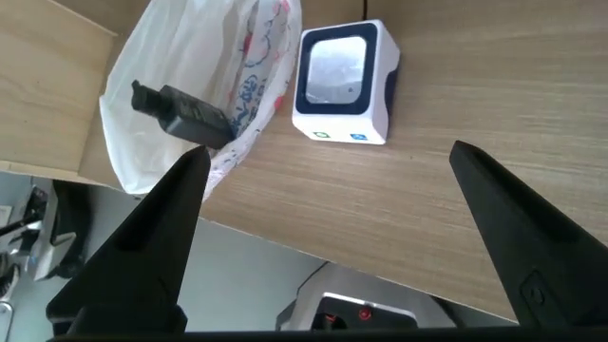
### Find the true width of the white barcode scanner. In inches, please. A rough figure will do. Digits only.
4

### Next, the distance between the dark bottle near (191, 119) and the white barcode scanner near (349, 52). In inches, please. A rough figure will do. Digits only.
8

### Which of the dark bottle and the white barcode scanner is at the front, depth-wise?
white barcode scanner

